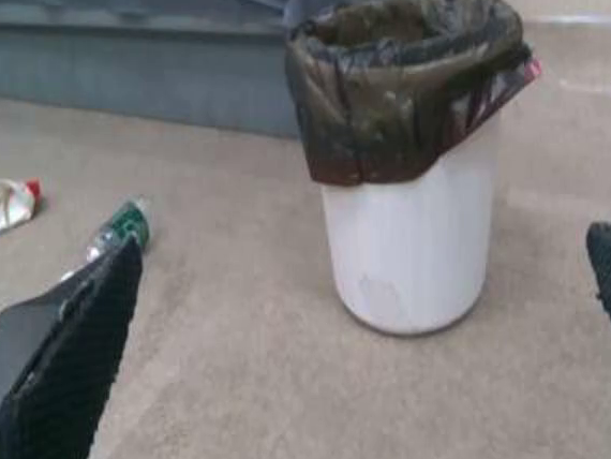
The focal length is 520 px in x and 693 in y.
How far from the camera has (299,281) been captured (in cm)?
70.3

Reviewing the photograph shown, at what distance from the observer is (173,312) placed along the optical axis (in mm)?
684

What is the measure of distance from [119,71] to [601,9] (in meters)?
1.328

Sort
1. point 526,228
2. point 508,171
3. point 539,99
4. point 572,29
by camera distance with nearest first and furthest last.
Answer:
point 526,228 → point 508,171 → point 539,99 → point 572,29

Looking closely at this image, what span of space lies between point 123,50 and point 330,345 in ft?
3.054

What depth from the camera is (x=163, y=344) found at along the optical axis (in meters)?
0.638

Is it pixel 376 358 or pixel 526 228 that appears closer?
pixel 376 358

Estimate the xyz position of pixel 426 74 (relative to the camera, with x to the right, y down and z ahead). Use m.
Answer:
(0.119, -0.114, 0.512)

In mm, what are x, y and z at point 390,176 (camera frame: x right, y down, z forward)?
(92, -43, 561)

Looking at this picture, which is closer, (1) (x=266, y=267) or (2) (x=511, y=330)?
(2) (x=511, y=330)

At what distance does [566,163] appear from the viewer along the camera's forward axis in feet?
2.902

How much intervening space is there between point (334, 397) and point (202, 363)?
163 mm

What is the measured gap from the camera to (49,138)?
1.281m

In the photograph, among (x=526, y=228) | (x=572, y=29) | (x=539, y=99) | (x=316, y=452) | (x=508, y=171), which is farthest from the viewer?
(x=572, y=29)

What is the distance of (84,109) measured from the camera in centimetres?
141.5

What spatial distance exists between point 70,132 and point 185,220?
0.586m

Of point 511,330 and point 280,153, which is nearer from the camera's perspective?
point 511,330

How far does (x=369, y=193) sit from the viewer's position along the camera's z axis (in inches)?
23.33

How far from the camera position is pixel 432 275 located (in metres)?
0.577

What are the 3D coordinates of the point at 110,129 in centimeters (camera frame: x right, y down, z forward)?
(-47.4, -18.4, 128.8)

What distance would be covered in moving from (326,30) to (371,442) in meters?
0.385

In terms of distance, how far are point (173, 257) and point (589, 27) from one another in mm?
1259

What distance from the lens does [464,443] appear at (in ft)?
1.580
